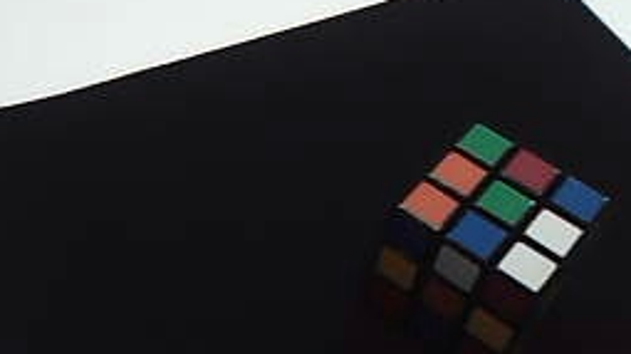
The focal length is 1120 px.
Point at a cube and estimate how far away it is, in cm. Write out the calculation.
Position in the image: (481, 238)
Edge pixels: (418, 342), (533, 152)
Size in pixels = sqrt((533 - 418)**2 + (342 - 152)**2) = 222 px
Physical size ~ 8.2 cm
Distance = focal length * physical size / size in pixels = 1120 * 8.2 / 222 = 41.4 cm
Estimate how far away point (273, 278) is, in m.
0.43
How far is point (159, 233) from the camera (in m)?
0.44
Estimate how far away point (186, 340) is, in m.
0.41
